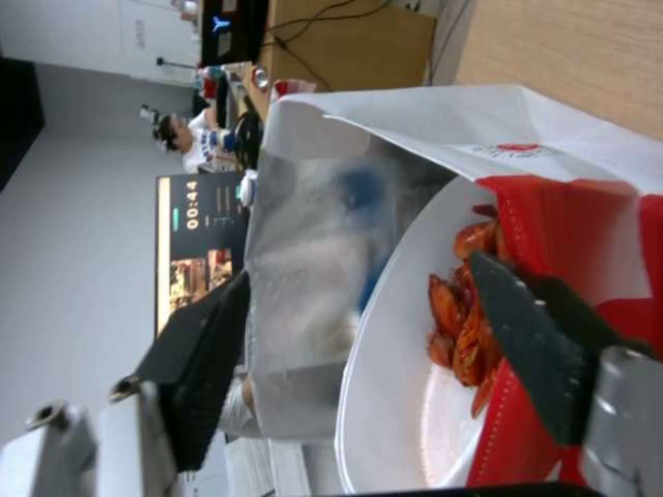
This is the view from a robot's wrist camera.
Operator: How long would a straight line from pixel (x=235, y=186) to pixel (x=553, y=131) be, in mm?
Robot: Approximately 962 millimeters.
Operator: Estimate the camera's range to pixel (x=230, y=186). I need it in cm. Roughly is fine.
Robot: Close to 110 centimeters.
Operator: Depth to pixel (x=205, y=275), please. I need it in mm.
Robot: Somewhere near 1031 millimeters.
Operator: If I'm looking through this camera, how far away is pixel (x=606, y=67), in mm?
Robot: I'd say 284 millimeters.
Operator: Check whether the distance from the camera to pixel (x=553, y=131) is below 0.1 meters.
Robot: no
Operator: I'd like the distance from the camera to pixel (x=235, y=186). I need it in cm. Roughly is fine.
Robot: It's 110 centimeters away.
